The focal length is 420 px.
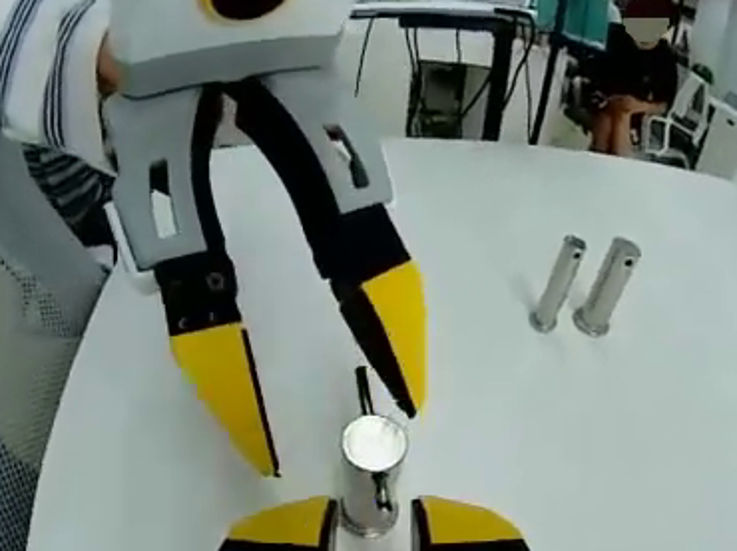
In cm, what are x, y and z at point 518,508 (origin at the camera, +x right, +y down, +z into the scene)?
(6.9, 10.2, 15.9)

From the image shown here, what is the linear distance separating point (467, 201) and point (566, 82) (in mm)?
2040

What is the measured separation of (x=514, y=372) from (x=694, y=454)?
127mm

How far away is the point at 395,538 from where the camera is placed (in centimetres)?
14.9

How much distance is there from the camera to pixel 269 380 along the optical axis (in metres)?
0.211

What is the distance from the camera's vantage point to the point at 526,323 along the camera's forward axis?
9.99 inches

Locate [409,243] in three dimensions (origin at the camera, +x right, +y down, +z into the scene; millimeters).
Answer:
(31, -24, 315)

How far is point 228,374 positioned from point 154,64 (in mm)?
94

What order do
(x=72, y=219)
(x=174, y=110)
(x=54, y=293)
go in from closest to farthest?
(x=174, y=110)
(x=54, y=293)
(x=72, y=219)

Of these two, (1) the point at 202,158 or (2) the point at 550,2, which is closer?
(1) the point at 202,158

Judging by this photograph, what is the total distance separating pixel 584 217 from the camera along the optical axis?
0.373 m

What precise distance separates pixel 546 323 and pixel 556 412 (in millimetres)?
64

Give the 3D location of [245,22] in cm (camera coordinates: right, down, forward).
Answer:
(-3.4, -7.3, 10.2)

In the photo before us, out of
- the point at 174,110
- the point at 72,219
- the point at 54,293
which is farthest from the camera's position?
the point at 72,219

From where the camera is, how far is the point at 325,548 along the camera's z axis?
77mm

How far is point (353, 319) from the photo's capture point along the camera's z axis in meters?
0.135

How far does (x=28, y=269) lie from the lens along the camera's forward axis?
213 millimetres

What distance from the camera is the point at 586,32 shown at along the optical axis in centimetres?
135.3

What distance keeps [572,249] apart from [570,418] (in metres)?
0.092

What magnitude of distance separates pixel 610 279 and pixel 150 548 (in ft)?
0.918

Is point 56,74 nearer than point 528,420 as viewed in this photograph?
Yes

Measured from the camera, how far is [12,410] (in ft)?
0.562

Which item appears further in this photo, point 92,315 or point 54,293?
point 92,315
